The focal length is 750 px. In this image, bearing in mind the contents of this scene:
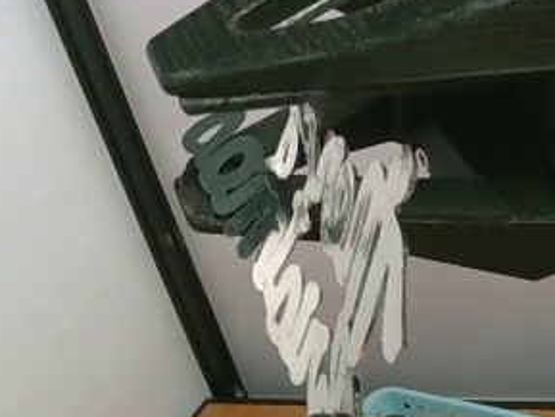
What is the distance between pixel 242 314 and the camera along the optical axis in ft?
2.956

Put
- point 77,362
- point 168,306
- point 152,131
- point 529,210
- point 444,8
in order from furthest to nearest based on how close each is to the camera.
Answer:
point 168,306 > point 152,131 > point 77,362 > point 529,210 > point 444,8

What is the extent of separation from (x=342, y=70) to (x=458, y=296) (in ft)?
2.161

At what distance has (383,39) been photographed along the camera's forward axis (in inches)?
4.69

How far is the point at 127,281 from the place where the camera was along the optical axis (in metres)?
0.847

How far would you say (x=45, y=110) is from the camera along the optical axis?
0.772m

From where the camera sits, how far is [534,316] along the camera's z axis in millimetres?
718

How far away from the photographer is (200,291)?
0.904 meters

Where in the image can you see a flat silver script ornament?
(327, 258)

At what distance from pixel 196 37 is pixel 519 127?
3.01 inches

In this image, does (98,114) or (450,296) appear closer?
(450,296)

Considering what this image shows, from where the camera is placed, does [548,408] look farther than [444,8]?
Yes

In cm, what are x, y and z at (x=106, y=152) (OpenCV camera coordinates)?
(-18.4, -6.1, 83.8)

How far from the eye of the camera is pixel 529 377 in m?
0.750

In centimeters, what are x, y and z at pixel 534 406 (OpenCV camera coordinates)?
(25.5, 19.6, 72.5)

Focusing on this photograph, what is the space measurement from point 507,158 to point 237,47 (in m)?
0.068

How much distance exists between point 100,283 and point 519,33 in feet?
2.418

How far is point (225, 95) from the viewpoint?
12.6 centimetres
